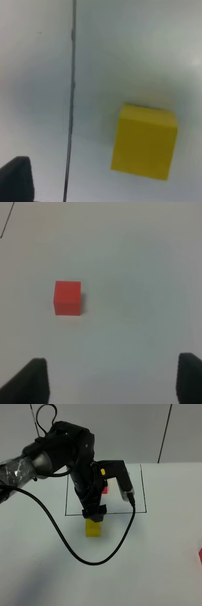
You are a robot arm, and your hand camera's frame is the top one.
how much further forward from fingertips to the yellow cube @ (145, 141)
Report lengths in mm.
49

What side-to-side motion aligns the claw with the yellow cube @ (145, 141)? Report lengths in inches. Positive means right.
0.5

